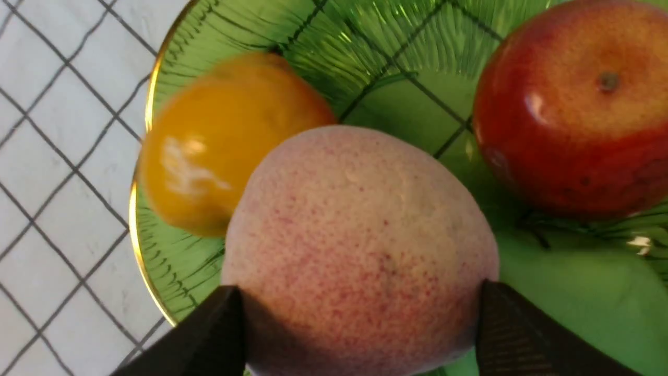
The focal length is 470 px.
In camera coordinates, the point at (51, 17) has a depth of 270 mm.
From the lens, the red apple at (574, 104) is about 144 mm away.
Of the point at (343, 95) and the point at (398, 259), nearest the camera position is the point at (398, 259).
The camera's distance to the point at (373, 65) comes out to 228 mm.
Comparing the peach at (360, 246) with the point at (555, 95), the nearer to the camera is the peach at (360, 246).
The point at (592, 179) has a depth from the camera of 146 mm.
